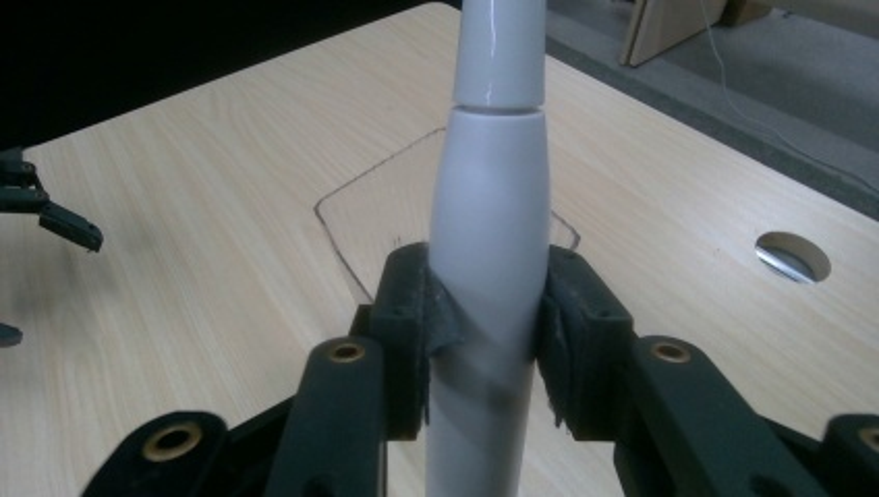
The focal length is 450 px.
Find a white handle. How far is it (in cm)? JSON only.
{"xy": [490, 228], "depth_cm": 8.2}
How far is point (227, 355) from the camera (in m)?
0.304
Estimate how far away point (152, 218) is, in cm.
38.8
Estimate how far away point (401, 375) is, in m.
0.074
